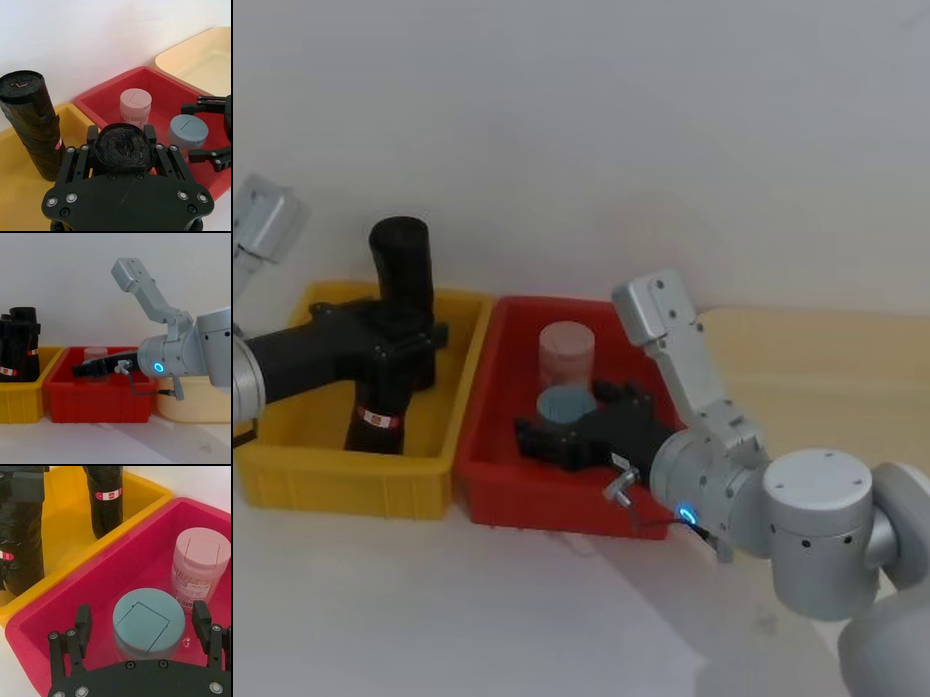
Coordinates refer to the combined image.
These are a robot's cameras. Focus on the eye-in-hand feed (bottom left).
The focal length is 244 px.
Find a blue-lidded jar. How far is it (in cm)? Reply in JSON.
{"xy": [147, 633], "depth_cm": 14.9}
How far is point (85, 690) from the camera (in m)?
0.10
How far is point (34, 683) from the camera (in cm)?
14.2
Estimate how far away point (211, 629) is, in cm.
14.4
